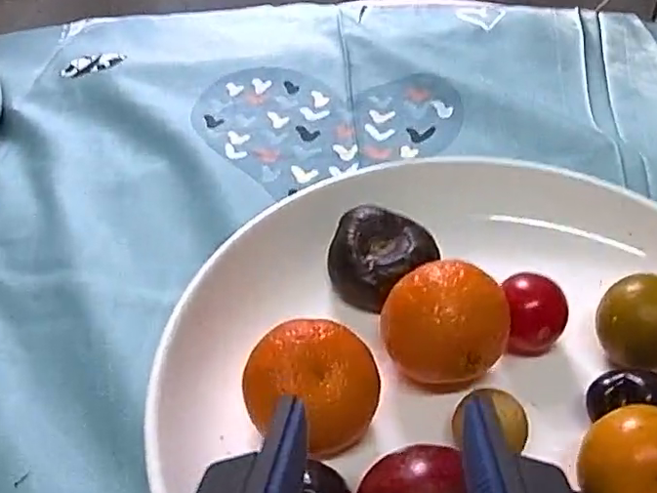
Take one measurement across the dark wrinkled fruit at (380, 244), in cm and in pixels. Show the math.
Physical size ≈ 4.3 cm
Endpoints: (333, 288), (409, 219)
Size in the image = √((409 − 333)² + (288 − 219)²) = 103 px
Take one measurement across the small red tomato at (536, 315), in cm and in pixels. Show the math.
Physical size ≈ 3.2 cm
Endpoints: (532, 272), (541, 353)
Size in the image = √((541 − 532)² + (353 − 272)²) = 81 px
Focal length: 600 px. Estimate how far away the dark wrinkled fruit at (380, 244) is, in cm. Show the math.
Distance from the camera = focal length × physical size ÷ size in the image = 600 × 4.3 ÷ 103 = 25.0 cm
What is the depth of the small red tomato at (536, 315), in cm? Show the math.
Distance from the camera = focal length × physical size ÷ size in the image = 600 × 3.2 ÷ 81 = 23.7 cm
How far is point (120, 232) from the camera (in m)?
0.279
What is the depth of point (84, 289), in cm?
24.9
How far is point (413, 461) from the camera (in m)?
0.158
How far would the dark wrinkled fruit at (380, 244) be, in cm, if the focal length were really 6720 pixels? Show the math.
Distance from the camera = focal length × physical size ÷ size in the image = 6720 × 4.3 ÷ 103 = 280.5 cm
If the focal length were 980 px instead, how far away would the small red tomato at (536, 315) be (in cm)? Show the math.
Distance from the camera = focal length × physical size ÷ size in the image = 980 × 3.2 ÷ 81 = 38.7 cm
